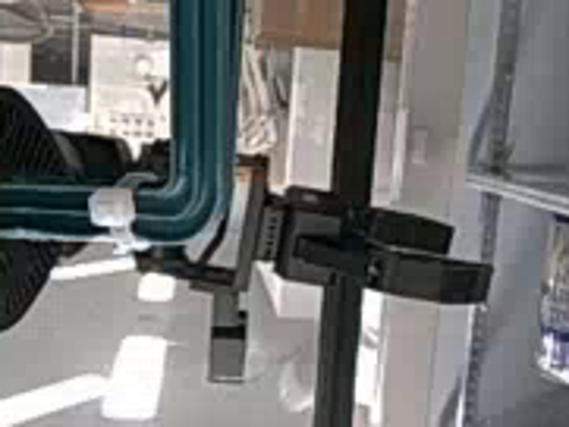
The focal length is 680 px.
**Question:** Estimate depth: the point at (111,83). Roughly is fine. Reply in plain English.
**Answer:** Close to 75 cm.

**Question:** Distance of the point at (498,233) from the lens? Roughly is fine. Reply in plain English.
**Answer:** Estimated at 67 cm.

**Question:** The point at (473,331) or the point at (17,368): which one is nearer the camera? Reply in plain English.
**Answer:** The point at (473,331), it seems.

**Question:** Is it the case that the point at (36,321) lies farther from the camera than the point at (460,67)? (Y/N)
**Answer:** Y

**Question:** How far does the point at (114,61) lie from the point of view of this shot? Roughly is fine. Reply in plain English.
**Answer:** Depth: 74 cm.

